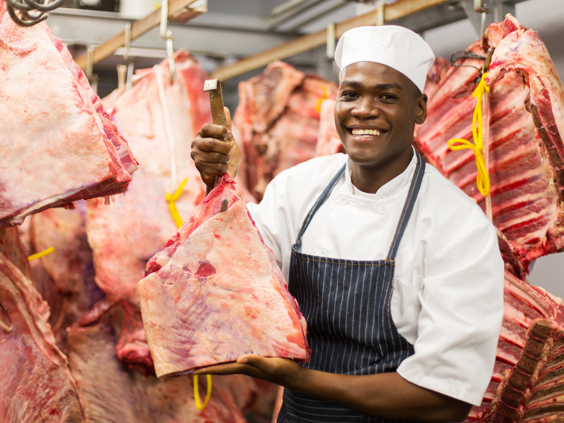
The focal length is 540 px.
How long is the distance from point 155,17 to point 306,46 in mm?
762

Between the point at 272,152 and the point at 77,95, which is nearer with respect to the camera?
the point at 77,95

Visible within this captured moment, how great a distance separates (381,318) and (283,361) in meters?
0.33

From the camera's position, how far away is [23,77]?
1368 mm

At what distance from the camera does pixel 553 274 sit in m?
2.15

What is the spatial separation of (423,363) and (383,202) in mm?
503

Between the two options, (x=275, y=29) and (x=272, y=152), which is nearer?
(x=272, y=152)

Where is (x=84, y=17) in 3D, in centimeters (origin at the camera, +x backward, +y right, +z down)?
(-266, -98, -96)

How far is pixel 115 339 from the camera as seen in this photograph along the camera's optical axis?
2.21 m

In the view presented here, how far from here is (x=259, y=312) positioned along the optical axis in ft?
4.63

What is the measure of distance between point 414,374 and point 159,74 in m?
1.60

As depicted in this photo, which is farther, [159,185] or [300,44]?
[300,44]

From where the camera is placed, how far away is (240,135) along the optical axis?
9.35ft

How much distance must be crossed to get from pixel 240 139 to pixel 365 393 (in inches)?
68.2

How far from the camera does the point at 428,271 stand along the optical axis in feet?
4.84

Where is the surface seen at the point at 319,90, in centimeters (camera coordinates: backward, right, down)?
(-278, 19, -62)

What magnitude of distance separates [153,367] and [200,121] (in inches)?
41.2

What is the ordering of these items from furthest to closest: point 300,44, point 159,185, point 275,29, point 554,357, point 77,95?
point 275,29
point 300,44
point 159,185
point 554,357
point 77,95

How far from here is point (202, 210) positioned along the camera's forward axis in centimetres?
148

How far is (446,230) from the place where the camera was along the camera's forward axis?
150cm

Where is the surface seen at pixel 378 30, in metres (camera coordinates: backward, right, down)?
(-1.59, 0.28, -0.53)

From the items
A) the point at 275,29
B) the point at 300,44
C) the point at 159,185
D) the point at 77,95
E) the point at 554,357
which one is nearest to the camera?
the point at 77,95

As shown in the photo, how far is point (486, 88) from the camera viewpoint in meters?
1.94
